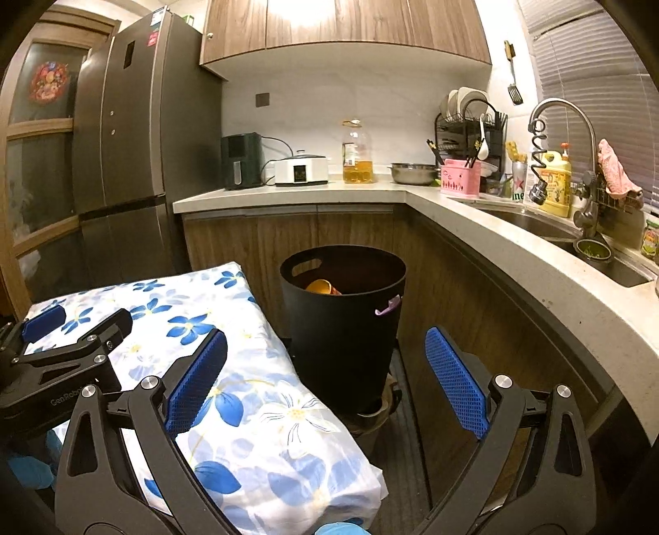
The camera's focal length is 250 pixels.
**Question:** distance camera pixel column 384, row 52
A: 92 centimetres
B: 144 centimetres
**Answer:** A

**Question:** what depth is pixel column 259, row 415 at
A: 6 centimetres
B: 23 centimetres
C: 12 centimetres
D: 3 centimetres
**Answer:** B

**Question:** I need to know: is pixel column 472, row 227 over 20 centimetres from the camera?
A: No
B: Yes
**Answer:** B

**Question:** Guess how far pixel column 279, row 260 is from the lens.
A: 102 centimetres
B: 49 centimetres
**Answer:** A

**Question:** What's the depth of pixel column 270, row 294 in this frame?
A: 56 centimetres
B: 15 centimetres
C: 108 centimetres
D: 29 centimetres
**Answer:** C

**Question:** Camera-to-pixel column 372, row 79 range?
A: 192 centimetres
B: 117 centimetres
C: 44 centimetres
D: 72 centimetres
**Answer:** B

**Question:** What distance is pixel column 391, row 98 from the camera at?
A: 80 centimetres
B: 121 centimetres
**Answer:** B

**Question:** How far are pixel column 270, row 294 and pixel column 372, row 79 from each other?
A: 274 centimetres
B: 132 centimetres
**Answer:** B

